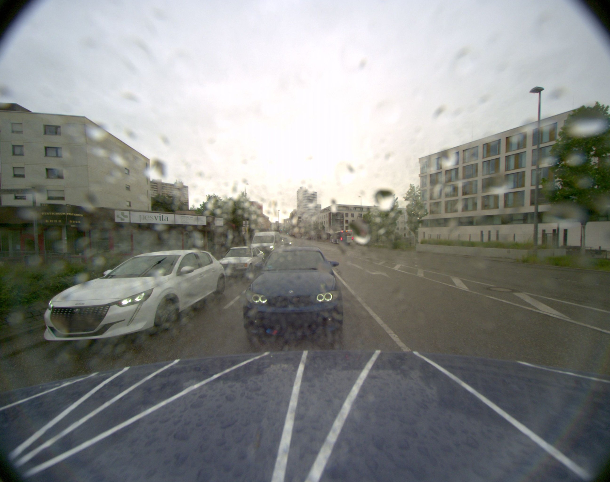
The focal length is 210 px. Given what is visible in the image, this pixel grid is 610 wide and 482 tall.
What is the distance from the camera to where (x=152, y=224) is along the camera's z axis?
54.4 feet

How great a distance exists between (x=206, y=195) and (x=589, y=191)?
1950 inches

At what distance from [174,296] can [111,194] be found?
129ft

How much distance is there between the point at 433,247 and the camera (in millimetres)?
20290

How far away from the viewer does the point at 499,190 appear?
1535 inches

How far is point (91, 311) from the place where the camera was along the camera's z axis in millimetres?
3227

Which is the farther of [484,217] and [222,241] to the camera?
[484,217]

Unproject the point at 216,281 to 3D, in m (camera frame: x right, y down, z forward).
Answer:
(-2.59, 1.10, 6.18)

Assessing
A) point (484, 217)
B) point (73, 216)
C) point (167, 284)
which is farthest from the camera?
point (484, 217)

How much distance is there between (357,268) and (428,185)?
47549 mm

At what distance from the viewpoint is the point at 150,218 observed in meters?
16.4

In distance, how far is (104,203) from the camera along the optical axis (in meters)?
30.6

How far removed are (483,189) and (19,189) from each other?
233 feet

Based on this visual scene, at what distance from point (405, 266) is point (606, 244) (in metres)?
41.7

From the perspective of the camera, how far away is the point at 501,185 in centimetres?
3870

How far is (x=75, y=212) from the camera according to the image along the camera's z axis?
36.2 feet

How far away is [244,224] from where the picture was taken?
40.7 m

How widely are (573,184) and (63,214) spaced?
24855mm

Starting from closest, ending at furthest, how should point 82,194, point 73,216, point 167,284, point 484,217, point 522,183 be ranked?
point 167,284
point 73,216
point 82,194
point 522,183
point 484,217

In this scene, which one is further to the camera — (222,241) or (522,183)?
(522,183)

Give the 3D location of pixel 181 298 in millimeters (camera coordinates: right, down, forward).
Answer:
(-2592, 1153, 4460)

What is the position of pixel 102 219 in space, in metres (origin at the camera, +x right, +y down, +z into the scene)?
(-13.63, -1.59, 14.31)

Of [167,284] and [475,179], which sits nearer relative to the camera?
[167,284]
